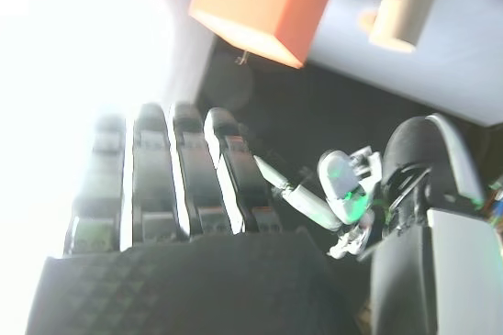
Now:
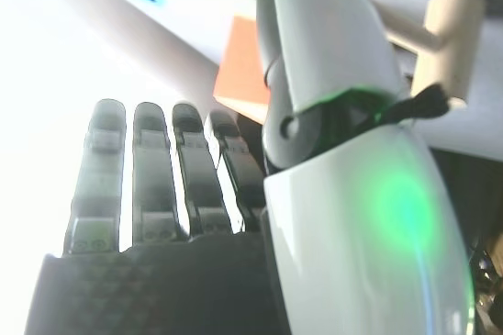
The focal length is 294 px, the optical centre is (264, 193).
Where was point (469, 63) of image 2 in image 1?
[424, 13]
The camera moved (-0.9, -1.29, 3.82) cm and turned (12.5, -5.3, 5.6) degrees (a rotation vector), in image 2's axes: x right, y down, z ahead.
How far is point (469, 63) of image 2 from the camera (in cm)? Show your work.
In image 1: (424, 13)
Lens distortion: too large to triangulate
Estimated depth: about 19.5 cm
